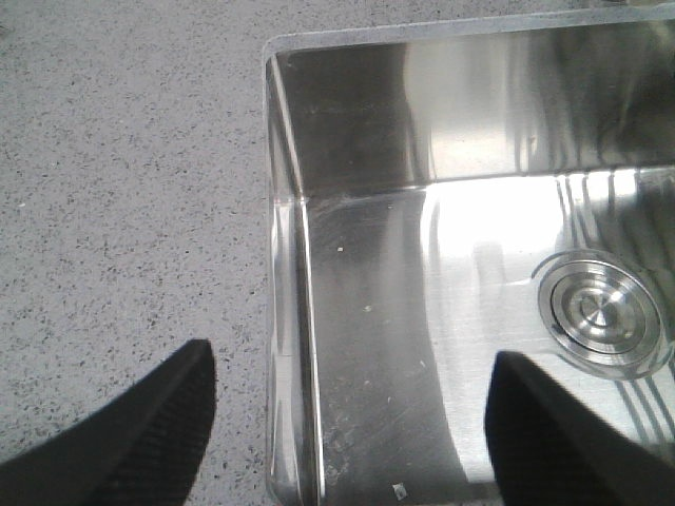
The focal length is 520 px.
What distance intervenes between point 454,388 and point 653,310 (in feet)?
0.70

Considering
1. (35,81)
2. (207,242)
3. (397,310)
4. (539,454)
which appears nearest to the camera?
(539,454)

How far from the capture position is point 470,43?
42.8 cm

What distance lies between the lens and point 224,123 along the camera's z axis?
1.187 ft

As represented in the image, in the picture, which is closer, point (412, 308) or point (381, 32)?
point (381, 32)

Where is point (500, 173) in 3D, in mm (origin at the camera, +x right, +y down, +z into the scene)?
(190, -62, 567)

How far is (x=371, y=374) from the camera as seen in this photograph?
462 millimetres

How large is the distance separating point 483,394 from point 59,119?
40.3 cm

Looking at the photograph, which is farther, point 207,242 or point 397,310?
point 397,310

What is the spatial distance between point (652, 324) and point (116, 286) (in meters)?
0.47

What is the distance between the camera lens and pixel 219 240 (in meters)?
0.31

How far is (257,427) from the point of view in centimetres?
25.7

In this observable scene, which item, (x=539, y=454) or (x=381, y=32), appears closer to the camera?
(x=539, y=454)

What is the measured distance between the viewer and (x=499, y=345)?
0.48m

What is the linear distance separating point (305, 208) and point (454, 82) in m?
0.19

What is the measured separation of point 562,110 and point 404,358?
281 millimetres

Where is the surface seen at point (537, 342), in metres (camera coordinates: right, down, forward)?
(0.195, 0.103, 0.483)

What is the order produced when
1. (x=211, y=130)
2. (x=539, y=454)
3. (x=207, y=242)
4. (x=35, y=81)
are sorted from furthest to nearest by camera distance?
(x=35, y=81) → (x=211, y=130) → (x=207, y=242) → (x=539, y=454)

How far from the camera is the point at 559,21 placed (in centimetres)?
42.5

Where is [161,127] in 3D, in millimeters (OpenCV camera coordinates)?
(-113, -72, 361)

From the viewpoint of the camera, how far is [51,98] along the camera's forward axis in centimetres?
37.9

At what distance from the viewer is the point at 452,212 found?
0.55 meters

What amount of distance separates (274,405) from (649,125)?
1.566ft
